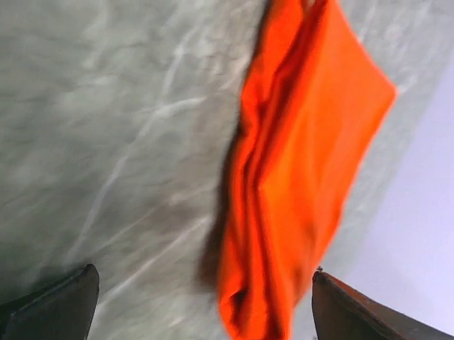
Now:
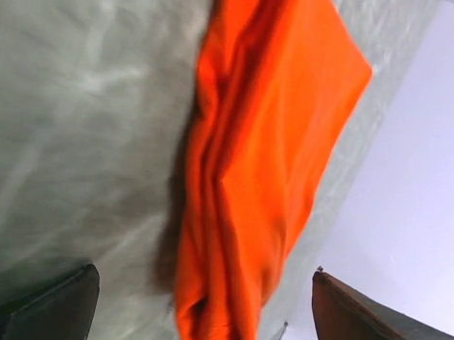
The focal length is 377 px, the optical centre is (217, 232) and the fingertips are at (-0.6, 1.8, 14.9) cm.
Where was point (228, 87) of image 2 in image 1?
[266, 110]
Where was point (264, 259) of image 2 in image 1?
[297, 260]
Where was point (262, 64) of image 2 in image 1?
[295, 91]
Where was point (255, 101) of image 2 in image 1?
[289, 122]
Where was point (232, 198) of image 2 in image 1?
[269, 203]
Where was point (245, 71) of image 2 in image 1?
[281, 97]
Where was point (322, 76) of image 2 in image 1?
[347, 99]
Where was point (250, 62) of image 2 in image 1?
[285, 90]
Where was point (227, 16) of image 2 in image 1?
[266, 54]
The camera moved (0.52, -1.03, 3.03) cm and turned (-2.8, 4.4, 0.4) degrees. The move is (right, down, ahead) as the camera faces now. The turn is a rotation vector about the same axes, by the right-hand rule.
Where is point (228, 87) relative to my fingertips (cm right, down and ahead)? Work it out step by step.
Same point in image 1: (266, 110)
Lens distortion: small
Corrected for the turn = (266, 110) rotated by (2.8, -4.4, -0.4) degrees = (236, 90)
Disparity in x = 236 - 228 = 8 px, too small to triangulate
Estimated depth ≈ 14.3 cm
Right of the camera = (x - centre x) × depth / focal length = (228 - 217) × 14.3 / 377 = 0.4 cm
Down from the camera = (y - centre y) × depth / focal length = (87 - 232) × 14.3 / 377 = -5.5 cm
From the fingertips = (right, down, depth) - fingertips = (0.4, -5.5, 14.3) - (-0.6, 1.8, 14.9) = (1.0, -7.3, -0.6) cm
If I closed now, would that point be between the fingertips? no
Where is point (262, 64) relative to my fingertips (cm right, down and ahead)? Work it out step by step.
Same point in image 1: (295, 91)
Lens distortion: small
Corrected for the turn = (295, 91) rotated by (2.8, -4.4, -0.4) degrees = (265, 71)
Disparity in y = 71 - 64 = 7 px, too small to triangulate
Estimated depth ≈ 13.7 cm
Right of the camera = (x - centre x) × depth / focal length = (262 - 217) × 13.7 / 377 = 1.6 cm
Down from the camera = (y - centre y) × depth / focal length = (64 - 232) × 13.7 / 377 = -6.1 cm
From the fingertips = (right, down, depth) - fingertips = (1.6, -6.1, 13.7) - (-0.6, 1.8, 14.9) = (2.2, -7.9, -1.2) cm
If I closed now, would that point be between the fingertips? no
